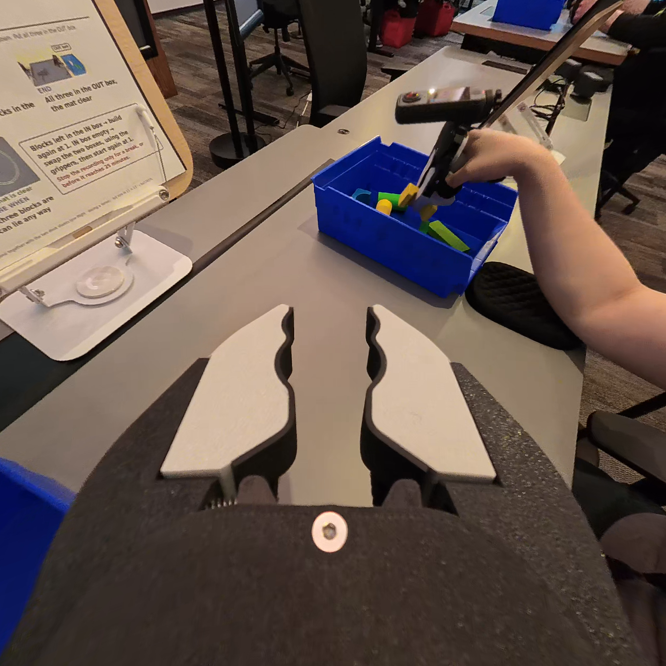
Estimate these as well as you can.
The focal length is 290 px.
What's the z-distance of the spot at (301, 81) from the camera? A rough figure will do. about 281 centimetres
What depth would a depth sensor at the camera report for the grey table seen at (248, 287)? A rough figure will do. about 47 centimetres
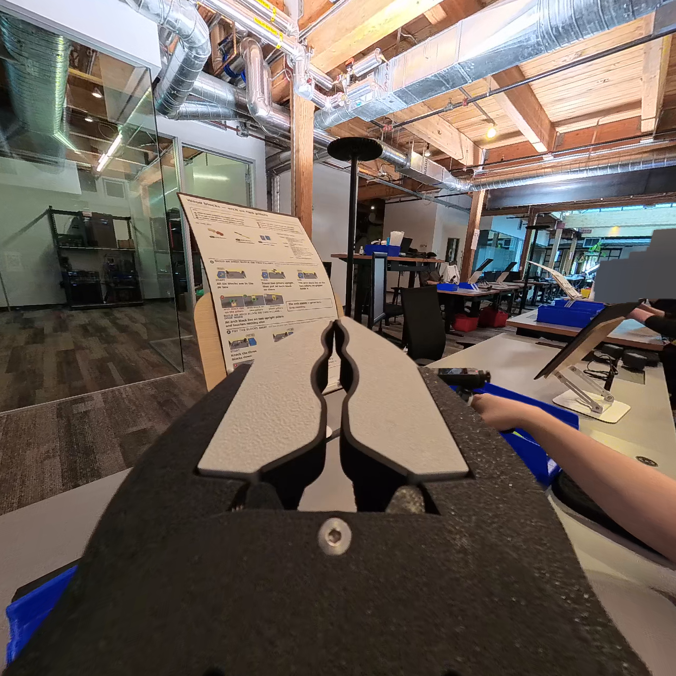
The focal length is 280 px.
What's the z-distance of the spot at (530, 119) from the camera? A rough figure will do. about 399 centimetres
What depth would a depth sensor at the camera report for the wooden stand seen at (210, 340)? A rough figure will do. about 48 centimetres
